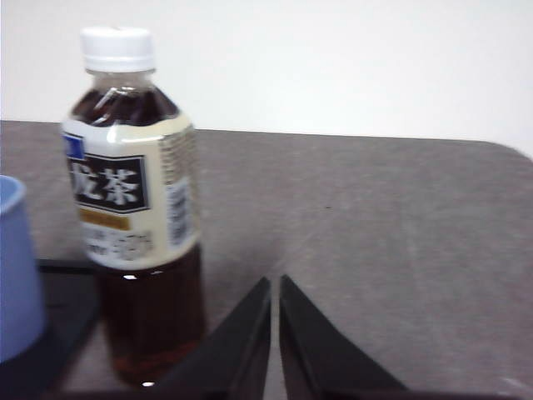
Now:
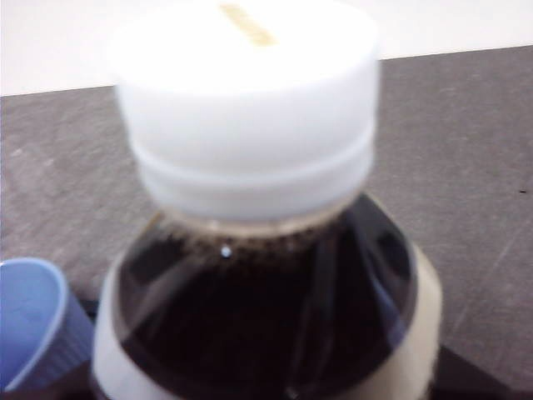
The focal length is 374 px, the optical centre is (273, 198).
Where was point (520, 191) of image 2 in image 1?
[326, 207]
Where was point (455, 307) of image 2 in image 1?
[276, 259]
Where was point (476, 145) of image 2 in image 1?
[305, 183]
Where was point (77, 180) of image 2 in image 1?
out of view
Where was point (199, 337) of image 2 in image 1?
on the gripper
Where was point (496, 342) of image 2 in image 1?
[296, 274]
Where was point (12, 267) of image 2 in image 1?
out of view
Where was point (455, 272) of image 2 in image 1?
[279, 243]
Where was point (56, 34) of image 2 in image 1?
out of view
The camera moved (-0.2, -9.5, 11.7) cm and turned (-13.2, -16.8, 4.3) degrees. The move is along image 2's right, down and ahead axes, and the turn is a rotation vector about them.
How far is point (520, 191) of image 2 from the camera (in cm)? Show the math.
Same point in image 1: (326, 207)
Lens distortion: small
With the camera's turn undone = (326, 207) rotated by (13.2, 16.8, -4.3) degrees = (447, 107)
Disparity in y = 107 - 191 = -84 px
Pixels from centre = 107 - 198 = -91 px
Depth = (focal length * move down - pixels from centre * move ahead) / disparity = (374 * (-9.5) - (-91) * 11.7) / (-84) = (-3553 - (-1064.7)) / (-84) = -2488.3 / (-84) = 29.6 cm
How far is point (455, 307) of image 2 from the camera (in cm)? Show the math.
Same point in image 1: (276, 259)
Lens distortion: small
With the camera's turn undone = (276, 259) rotated by (13.2, 16.8, -4.3) degrees = (390, 168)
Disparity in y = 168 - 307 = -139 px
Pixels from centre = 168 - 198 = -30 px
Depth = (focal length * move down - pixels from centre * move ahead) / disparity = (374 * (-9.5) - (-30) * 11.7) / (-139) = (-3553 - (-351)) / (-139) = -3202 / (-139) = 23.0 cm
